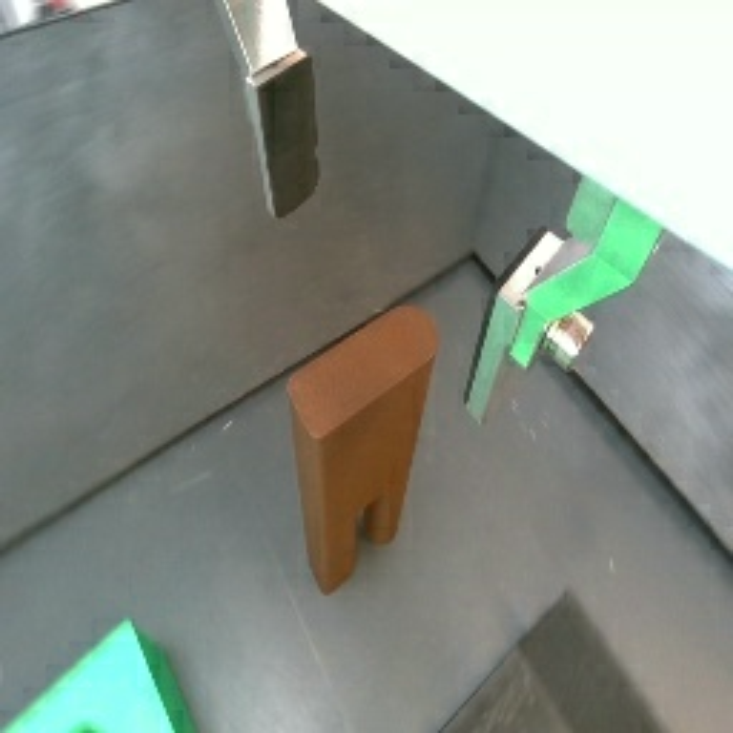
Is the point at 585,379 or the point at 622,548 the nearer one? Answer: point at 622,548
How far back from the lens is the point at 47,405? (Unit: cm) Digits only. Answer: 28.0
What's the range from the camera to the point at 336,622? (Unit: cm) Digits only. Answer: 27.1
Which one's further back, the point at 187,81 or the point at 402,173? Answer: point at 402,173
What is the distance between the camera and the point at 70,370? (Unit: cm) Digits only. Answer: 28.3
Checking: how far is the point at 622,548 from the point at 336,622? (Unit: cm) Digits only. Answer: 19.4
